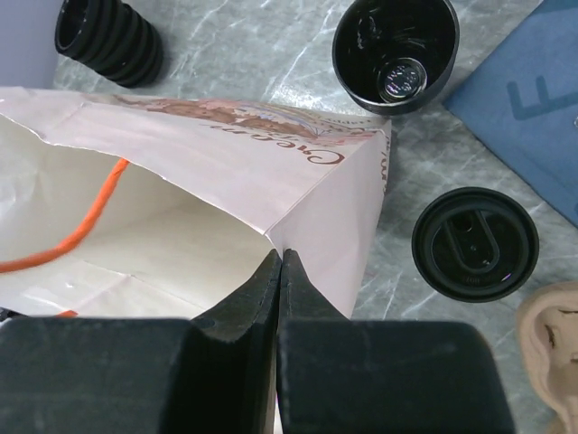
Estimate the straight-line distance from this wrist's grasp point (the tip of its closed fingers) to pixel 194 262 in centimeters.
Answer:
11.7

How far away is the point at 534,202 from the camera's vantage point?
1.105 feet

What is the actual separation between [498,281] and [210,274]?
206 mm

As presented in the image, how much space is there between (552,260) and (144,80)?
50.7 cm

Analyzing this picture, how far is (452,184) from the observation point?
36.1 cm

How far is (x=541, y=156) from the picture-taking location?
0.328 meters

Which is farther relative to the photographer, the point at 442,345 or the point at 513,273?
the point at 513,273

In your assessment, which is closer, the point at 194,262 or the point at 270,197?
the point at 270,197

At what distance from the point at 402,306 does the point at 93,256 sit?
30.2 cm

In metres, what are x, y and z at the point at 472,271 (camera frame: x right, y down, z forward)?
(0.131, 0.042, 0.261)

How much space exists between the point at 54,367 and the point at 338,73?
0.270m

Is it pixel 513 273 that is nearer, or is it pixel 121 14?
pixel 513 273

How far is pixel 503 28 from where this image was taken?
1.099 feet

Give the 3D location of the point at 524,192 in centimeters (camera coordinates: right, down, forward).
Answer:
(22.0, -2.2, 33.9)

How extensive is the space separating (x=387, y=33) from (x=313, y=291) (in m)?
0.268

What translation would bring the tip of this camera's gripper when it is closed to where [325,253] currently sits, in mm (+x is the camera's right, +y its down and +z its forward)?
(20, 0, 24)

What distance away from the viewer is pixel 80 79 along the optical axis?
0.526 m

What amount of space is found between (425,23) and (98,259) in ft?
0.965

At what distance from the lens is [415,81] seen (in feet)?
1.050

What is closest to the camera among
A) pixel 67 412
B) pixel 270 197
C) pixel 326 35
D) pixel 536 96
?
pixel 67 412

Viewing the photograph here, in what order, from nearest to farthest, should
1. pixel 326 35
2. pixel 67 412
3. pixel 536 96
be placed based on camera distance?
1. pixel 67 412
2. pixel 536 96
3. pixel 326 35

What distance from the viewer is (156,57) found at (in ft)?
1.470

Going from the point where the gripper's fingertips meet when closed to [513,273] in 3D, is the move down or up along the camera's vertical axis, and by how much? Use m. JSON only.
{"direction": "down", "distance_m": 0.023}

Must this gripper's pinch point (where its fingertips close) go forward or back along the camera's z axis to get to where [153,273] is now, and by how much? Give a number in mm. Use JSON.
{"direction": "forward", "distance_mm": 86}

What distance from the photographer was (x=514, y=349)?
351 millimetres

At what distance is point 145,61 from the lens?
0.439 m

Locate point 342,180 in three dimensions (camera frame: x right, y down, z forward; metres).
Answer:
(0.024, -0.018, 0.185)
